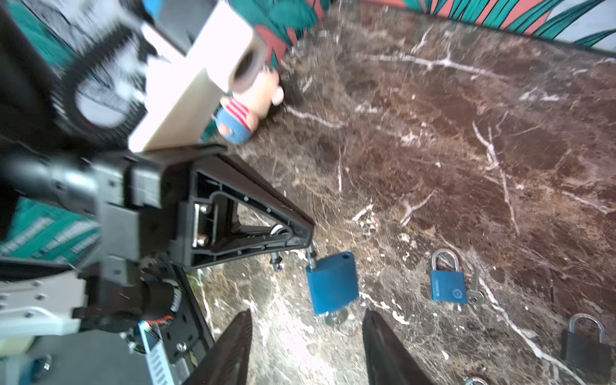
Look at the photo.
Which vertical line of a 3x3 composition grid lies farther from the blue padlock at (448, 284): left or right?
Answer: left
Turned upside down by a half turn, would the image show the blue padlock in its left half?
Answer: yes
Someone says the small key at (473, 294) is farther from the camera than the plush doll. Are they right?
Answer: no
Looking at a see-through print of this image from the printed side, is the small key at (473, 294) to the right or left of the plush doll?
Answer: right
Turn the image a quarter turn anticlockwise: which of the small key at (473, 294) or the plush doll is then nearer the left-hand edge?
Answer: the plush doll
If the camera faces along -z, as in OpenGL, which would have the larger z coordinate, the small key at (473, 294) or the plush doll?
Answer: the small key
